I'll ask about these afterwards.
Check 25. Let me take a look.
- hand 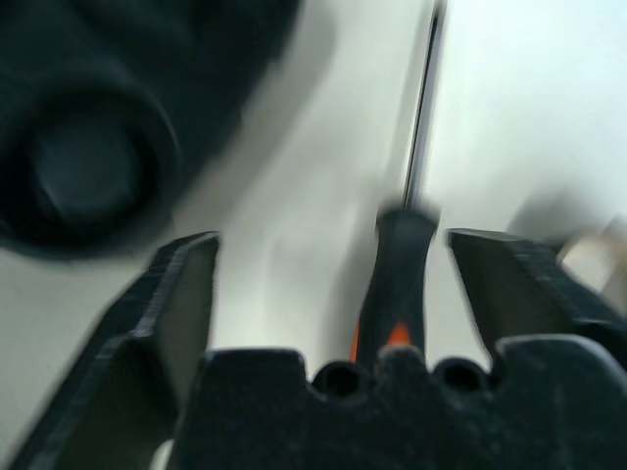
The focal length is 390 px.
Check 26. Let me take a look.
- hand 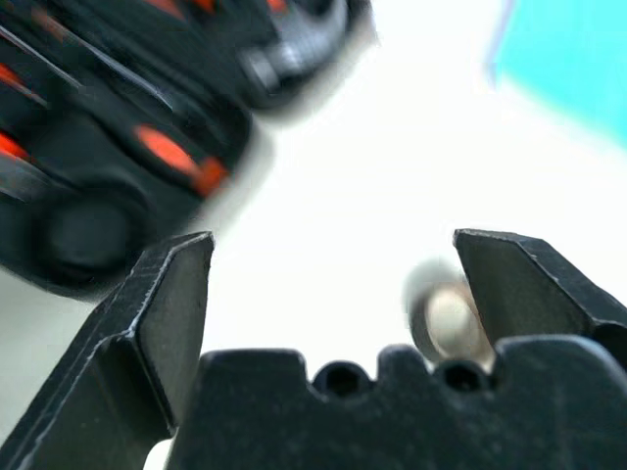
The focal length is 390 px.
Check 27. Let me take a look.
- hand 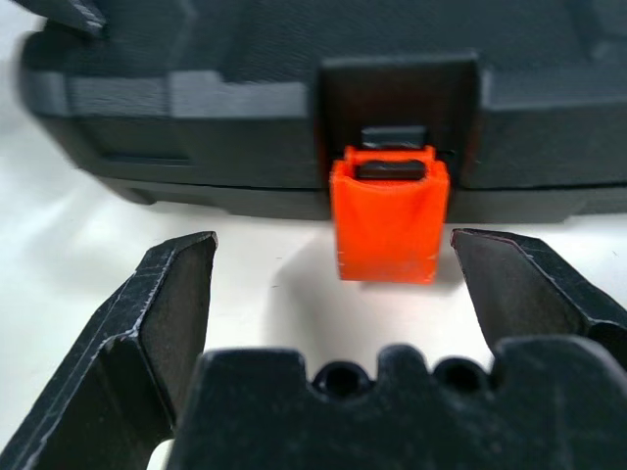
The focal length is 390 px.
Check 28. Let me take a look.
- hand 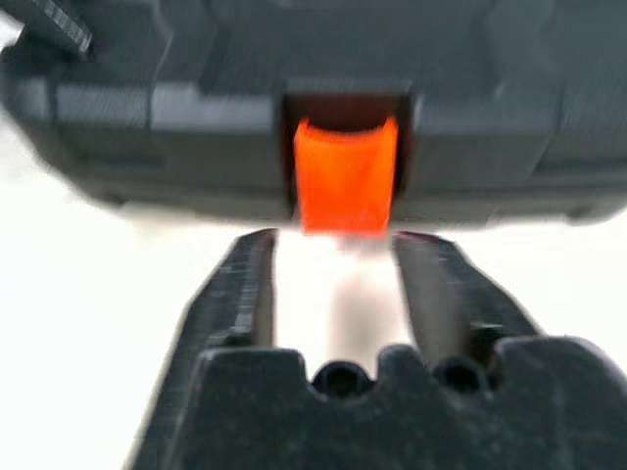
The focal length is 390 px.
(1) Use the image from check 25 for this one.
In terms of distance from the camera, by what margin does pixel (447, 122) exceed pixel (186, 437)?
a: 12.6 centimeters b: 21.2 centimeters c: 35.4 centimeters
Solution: a
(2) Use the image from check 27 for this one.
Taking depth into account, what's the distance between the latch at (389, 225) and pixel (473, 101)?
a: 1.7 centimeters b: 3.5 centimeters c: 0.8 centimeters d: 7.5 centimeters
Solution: b
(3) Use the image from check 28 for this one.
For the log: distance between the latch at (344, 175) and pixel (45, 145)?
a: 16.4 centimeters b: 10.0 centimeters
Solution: b
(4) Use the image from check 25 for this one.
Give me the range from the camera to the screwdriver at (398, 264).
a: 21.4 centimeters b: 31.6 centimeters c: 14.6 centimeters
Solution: c
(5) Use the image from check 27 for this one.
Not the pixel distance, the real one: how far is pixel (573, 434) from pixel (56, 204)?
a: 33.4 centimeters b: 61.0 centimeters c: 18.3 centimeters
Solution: c
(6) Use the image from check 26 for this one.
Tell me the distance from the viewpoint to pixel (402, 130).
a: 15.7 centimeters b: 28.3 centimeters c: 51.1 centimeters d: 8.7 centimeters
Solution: b
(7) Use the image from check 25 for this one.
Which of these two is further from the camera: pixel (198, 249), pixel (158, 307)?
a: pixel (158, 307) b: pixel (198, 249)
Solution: b
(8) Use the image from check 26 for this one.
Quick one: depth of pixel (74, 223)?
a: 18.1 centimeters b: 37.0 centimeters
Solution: a
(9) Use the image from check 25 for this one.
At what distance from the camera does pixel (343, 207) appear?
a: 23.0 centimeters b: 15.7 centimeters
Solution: b
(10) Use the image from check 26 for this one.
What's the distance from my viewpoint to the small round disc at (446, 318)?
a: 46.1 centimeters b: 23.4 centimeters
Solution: b
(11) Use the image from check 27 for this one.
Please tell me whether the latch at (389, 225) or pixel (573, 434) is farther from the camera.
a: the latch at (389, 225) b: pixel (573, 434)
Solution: a
